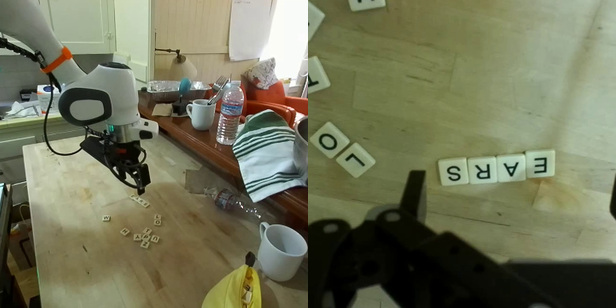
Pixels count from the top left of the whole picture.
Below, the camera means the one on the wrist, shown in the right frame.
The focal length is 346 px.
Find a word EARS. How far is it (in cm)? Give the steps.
Position in the image: (482, 170)
Edges: (439, 174), (555, 163)
Apparent span = sqrt((555 - 439)**2 + (174 - 163)**2) = 117 px
Real span ~ 7.6 cm
Depth = focal length * real span / apparent span = 346 * 7.6 / 117 = 22.5 cm
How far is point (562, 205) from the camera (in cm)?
24.2
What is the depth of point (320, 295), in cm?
8.2
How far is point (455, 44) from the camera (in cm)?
19.6
